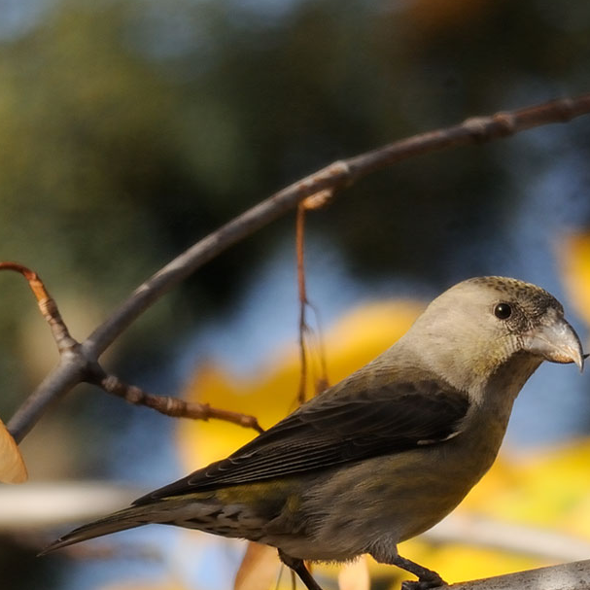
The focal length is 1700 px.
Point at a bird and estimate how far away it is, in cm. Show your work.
Location: (374, 442)
Edges: (44, 551), (568, 321)
Apparent span = √((568 - 44)² + (551 - 321)²) = 572 px
Physical span ≈ 15.9 cm
Depth = focal length × physical span / apparent span = 1700 × 15.9 / 572 = 47.3 cm
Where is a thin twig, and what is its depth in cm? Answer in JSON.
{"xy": [323, 190], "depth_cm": 42.4}
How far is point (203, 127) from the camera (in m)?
0.667
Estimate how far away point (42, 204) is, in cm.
65.9
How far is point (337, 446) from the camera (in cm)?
47.1
